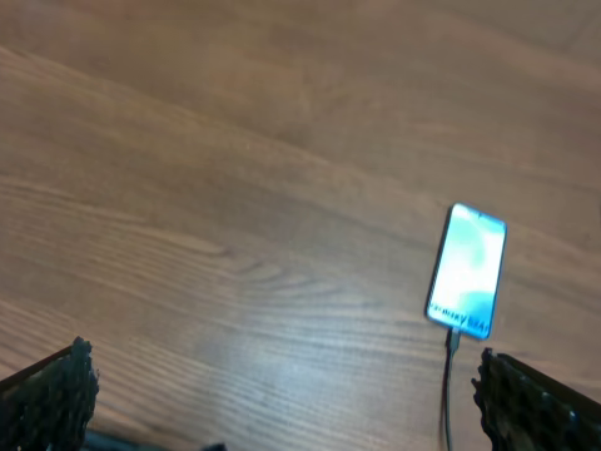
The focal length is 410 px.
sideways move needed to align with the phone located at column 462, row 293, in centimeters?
20.1 centimeters right
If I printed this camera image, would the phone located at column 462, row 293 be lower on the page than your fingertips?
no
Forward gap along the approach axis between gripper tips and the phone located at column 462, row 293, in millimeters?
roughly 321 millimeters
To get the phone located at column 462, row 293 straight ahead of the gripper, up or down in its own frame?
down
